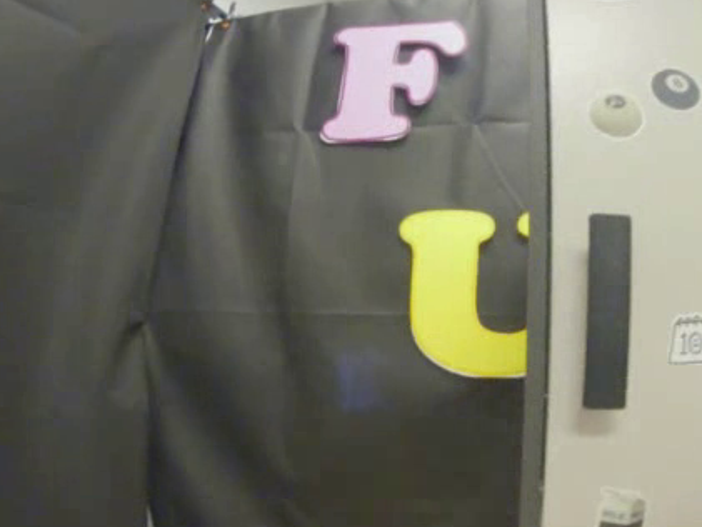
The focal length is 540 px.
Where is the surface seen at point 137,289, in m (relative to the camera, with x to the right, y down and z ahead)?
(-0.353, 0.041, 0.825)

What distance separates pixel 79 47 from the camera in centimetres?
70.4

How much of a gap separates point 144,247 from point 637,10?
78.6 centimetres

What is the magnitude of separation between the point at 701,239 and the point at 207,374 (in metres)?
0.829

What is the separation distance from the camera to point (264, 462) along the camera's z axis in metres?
0.910

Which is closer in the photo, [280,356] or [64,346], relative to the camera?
[64,346]

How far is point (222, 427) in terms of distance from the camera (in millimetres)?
914

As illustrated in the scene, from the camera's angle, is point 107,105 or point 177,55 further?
point 177,55

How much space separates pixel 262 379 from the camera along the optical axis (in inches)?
36.23

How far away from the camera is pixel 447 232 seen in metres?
0.835

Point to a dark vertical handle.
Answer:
[606, 312]

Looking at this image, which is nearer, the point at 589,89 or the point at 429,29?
the point at 589,89

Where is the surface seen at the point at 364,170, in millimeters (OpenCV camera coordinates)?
(19, -185, 932)

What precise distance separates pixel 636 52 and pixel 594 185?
0.145m

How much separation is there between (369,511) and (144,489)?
1.337ft

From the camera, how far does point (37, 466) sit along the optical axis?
58.5cm

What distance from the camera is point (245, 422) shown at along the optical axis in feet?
3.007

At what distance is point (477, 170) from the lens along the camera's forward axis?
895 millimetres
